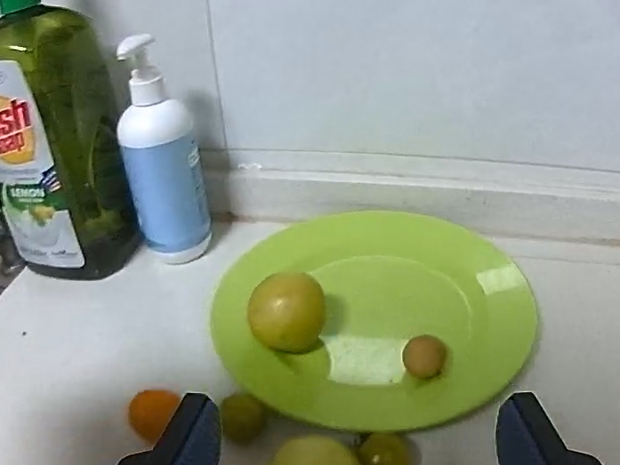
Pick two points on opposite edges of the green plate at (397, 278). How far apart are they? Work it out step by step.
True span ≈ 21.5 cm
Edges: (211, 321), (536, 321)
Span in the image = 536 − 211 = 325 px
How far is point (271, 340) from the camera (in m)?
0.33
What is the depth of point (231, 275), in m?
0.40
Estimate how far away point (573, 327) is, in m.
0.37
